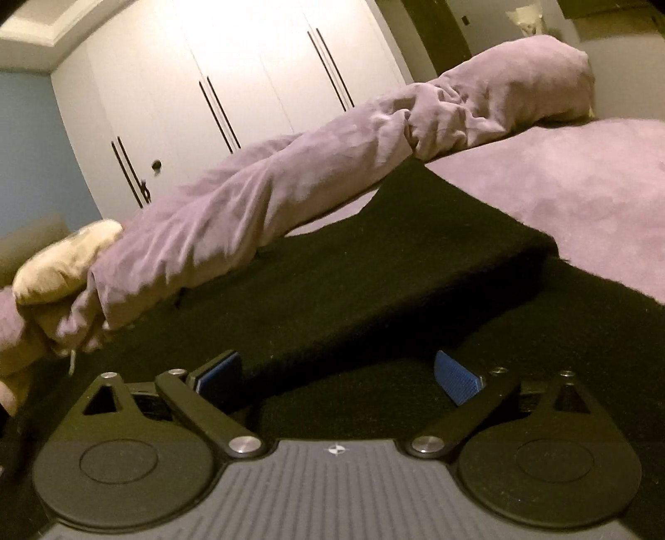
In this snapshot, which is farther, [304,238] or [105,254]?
[105,254]

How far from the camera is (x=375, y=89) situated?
1.76 metres

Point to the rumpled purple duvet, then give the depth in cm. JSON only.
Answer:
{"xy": [290, 182], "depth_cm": 46.0}

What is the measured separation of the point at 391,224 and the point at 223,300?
0.625 feet

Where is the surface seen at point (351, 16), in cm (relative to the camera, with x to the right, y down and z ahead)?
(9.8, -177.1, 151.2)

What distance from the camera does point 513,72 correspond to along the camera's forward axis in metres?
0.39

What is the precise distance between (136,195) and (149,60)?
40.31 inches

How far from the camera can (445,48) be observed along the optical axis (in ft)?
8.35

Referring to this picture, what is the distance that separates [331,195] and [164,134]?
1.93 m

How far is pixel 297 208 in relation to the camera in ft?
1.53

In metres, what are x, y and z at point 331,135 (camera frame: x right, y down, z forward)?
(-0.010, -0.245, 0.482)

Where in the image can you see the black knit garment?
(374, 266)

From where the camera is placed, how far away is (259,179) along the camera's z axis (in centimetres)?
46.6

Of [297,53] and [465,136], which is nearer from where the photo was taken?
[465,136]

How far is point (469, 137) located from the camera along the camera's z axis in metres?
0.48

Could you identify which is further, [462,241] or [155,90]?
[155,90]

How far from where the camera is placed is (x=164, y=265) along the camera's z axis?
1.427 feet

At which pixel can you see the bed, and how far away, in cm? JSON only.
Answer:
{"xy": [582, 182], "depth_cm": 21.3}

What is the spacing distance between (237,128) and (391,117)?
1.66 meters

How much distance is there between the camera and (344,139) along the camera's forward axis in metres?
0.47
